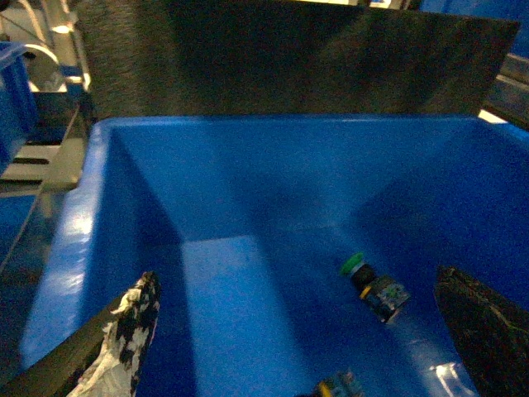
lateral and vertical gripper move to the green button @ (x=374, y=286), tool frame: Right: 0.104 m, down: 0.194 m.
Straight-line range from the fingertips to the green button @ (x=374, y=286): 0.294 m.
